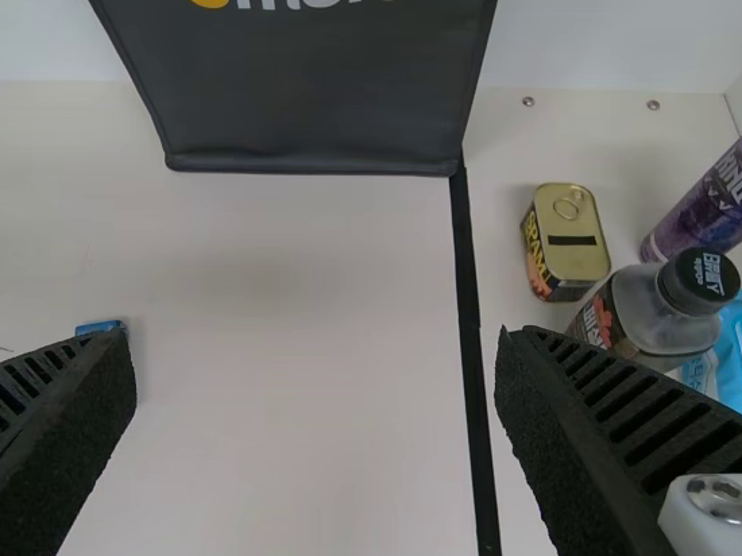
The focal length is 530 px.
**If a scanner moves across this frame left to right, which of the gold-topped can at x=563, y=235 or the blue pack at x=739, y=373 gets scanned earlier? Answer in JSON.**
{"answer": "the gold-topped can"}

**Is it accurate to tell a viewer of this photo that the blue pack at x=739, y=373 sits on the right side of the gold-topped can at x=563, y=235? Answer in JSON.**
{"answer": "yes"}

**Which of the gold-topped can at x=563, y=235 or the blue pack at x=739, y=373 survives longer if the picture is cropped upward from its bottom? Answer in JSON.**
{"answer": "the gold-topped can"}

